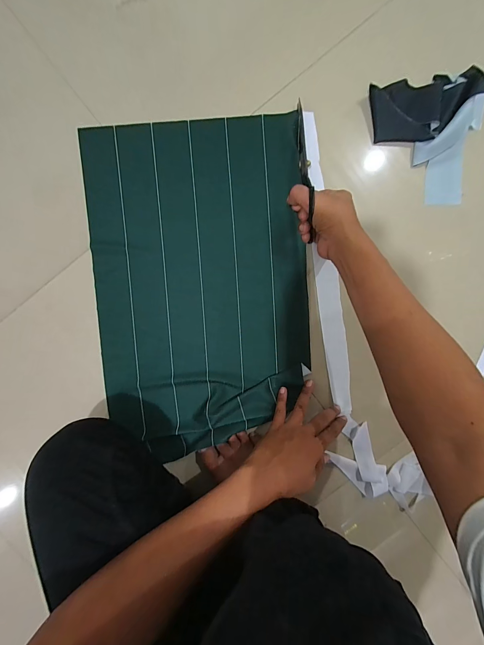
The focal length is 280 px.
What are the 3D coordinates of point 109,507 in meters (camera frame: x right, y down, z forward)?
(-0.155, 0.218, 0.331)

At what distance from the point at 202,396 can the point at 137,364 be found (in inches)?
4.94

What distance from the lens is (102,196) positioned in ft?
1.52

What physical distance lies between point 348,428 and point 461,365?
268 millimetres

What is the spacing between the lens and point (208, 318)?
1.590 ft

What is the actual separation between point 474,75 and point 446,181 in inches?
5.54

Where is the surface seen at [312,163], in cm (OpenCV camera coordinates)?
(11.5, -26.0, 46.0)

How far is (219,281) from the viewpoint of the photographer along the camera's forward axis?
48.0cm

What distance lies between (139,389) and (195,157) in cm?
40.2

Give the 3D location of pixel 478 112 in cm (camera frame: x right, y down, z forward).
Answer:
(37.0, -32.9, 44.2)

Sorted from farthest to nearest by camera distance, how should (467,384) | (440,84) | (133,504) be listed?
(440,84) → (133,504) → (467,384)

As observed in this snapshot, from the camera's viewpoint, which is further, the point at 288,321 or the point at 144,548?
the point at 288,321

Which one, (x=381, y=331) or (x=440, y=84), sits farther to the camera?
(x=440, y=84)

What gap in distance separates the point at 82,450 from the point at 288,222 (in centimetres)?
44.6

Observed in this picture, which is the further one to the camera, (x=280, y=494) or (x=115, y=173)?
(x=115, y=173)

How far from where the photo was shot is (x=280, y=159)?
0.46 meters

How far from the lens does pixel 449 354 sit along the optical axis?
28.3 centimetres

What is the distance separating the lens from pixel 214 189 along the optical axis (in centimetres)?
46.6

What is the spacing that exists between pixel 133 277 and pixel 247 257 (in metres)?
0.20

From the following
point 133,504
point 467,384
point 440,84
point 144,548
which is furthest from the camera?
point 440,84

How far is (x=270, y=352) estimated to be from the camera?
0.49m

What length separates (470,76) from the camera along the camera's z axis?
1.367 ft

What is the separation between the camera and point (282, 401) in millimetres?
477
